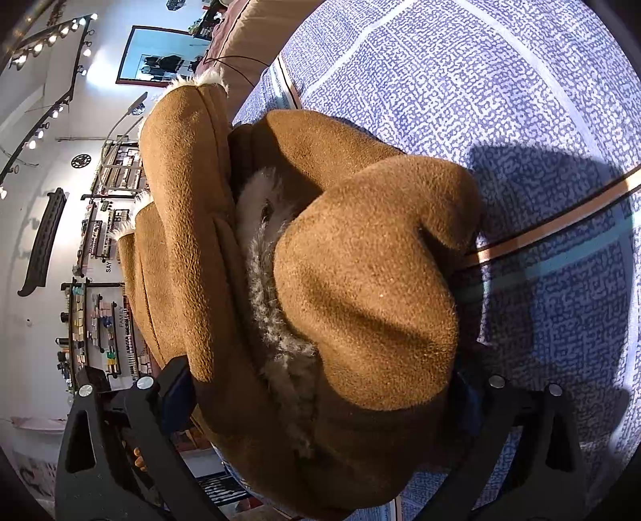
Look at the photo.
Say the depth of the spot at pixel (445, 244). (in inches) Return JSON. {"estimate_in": 2.6}
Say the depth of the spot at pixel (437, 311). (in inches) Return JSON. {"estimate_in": 2.4}
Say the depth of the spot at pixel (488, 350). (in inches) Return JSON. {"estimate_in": 3.2}
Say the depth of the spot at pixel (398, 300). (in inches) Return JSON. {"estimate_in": 2.5}
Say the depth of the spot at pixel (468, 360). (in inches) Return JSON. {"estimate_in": 3.1}
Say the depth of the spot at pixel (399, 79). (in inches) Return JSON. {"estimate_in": 4.0}
